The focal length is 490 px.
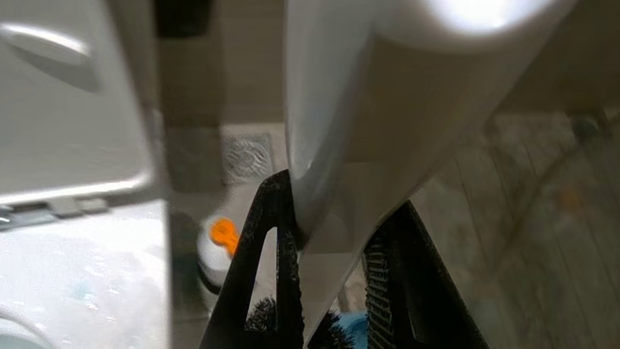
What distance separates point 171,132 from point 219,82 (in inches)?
6.48

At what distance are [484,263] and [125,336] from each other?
721 mm

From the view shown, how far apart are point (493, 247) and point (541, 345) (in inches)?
7.55

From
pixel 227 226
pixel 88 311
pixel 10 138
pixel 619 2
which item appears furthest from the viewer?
pixel 619 2

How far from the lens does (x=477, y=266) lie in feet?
2.978

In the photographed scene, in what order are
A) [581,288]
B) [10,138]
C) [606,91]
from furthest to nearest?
1. [606,91]
2. [581,288]
3. [10,138]

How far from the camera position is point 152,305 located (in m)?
0.384

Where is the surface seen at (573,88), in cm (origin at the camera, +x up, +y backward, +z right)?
(17.1, -101.6, 52.6)

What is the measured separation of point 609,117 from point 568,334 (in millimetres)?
535

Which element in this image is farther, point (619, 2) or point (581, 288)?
point (581, 288)

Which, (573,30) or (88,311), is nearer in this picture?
(88,311)

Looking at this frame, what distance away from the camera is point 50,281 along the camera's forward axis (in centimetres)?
37.3

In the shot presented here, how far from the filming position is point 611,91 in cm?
106.4

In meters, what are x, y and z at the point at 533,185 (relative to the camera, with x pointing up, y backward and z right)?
(-0.023, -1.026, 0.459)

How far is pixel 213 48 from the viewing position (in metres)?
0.746

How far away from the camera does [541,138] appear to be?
1.081 m

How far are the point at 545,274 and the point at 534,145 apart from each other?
0.284 meters

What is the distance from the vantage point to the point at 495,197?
98.5 cm

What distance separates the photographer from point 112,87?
0.290 meters

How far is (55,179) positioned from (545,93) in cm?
95.0

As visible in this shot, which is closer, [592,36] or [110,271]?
[110,271]

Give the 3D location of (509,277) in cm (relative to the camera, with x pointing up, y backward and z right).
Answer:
(-19.4, -91.8, 37.4)

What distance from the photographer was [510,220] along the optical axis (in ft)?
3.180
